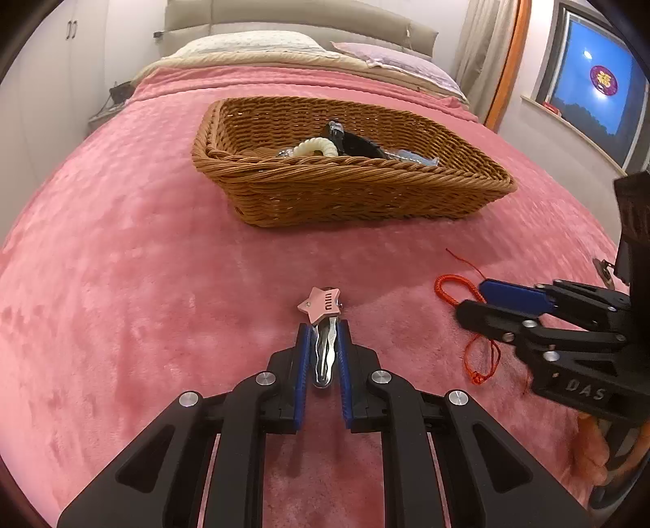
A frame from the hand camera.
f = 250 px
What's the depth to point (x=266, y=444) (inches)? 3.4 in
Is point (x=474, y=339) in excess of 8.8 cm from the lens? yes
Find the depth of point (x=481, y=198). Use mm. 194 mm
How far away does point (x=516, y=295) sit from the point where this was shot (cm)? 13.5 cm
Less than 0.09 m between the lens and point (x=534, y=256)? no
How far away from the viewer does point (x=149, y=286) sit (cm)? 12.3 cm
